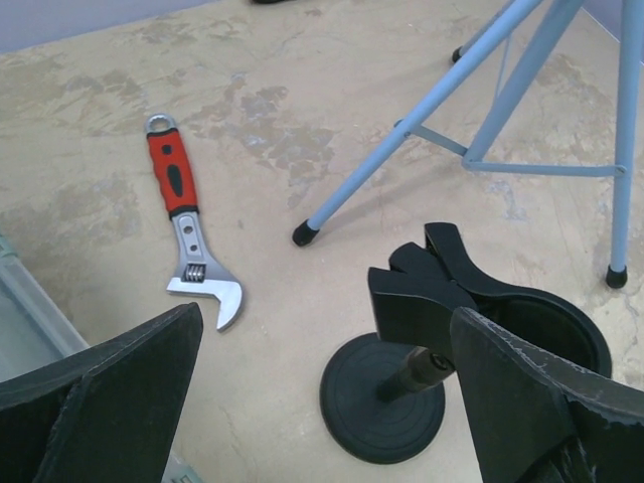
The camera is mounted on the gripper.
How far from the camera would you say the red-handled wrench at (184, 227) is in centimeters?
43.0 cm

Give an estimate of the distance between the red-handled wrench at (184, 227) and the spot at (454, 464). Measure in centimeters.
32.6 cm

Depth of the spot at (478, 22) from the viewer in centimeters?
62.0 cm

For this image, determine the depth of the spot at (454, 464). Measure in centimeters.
36.1 cm

